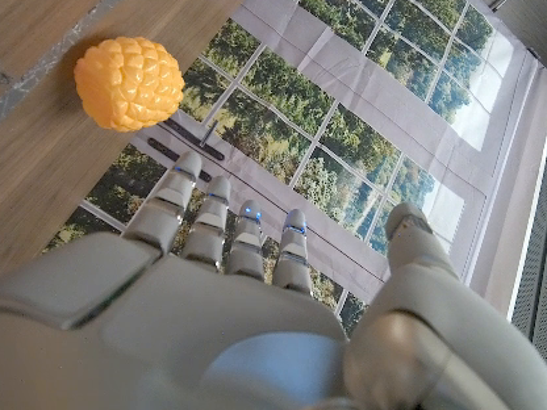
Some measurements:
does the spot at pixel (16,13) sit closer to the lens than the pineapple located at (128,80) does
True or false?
true
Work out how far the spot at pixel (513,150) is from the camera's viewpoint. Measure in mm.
765mm
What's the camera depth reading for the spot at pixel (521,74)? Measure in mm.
836mm
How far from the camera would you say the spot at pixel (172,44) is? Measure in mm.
461mm
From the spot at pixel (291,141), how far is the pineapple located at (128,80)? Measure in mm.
366mm
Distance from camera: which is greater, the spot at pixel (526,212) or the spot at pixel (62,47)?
the spot at pixel (526,212)
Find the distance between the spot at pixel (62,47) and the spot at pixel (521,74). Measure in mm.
1120mm
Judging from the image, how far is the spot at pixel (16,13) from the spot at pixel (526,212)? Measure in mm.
1004mm
